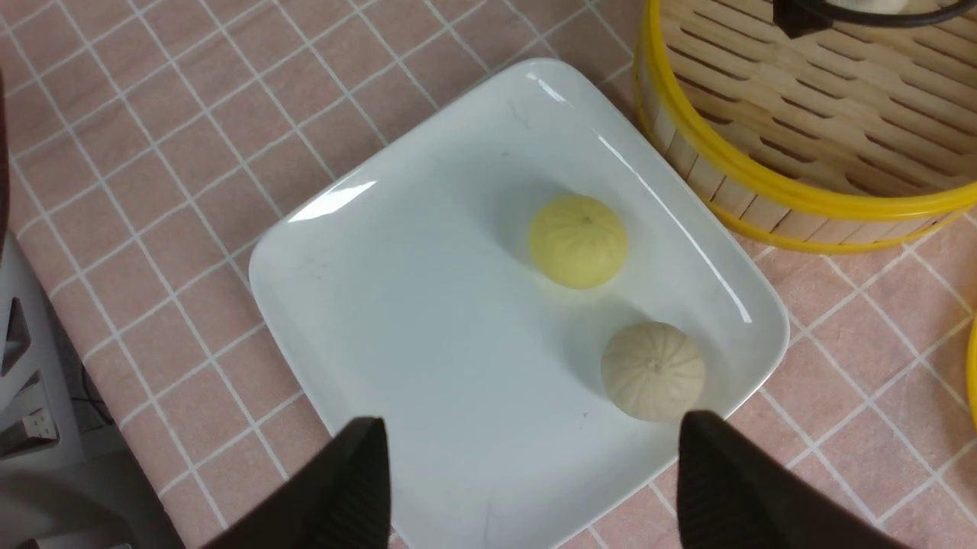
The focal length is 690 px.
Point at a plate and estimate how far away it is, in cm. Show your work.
Position in the image: (432, 336)
Edge pixels: (398, 140), (639, 488)
Span in pixels = √((639 − 398)² + (488 − 140)²) = 423 px
Physical span ≈ 25.1 cm
Distance = focal length × physical span / span in pixels = 690 × 25.1 / 423 = 40.9 cm
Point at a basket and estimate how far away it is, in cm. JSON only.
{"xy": [812, 128], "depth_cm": 40.1}
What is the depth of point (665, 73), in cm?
38.0
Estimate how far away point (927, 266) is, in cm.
39.9
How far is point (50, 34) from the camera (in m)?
0.50
